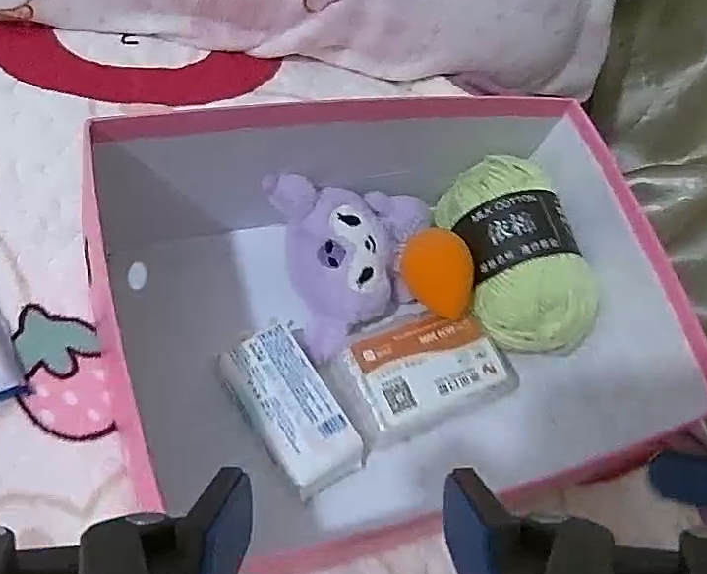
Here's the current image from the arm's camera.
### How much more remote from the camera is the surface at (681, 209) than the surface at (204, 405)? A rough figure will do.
41 cm.

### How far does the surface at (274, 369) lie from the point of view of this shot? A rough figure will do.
37 cm.

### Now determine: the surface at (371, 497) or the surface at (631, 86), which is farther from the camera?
The surface at (631, 86).

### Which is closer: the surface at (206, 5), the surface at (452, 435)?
The surface at (452, 435).

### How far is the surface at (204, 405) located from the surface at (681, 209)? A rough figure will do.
63 cm.

